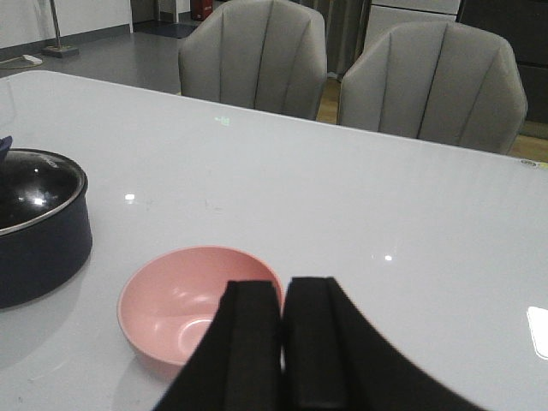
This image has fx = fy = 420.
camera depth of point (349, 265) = 49.1 centimetres
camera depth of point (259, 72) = 138.7 centimetres
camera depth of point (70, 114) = 83.4 centimetres
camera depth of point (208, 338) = 8.6 centimetres
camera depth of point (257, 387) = 7.4 centimetres
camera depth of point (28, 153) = 49.6 centimetres
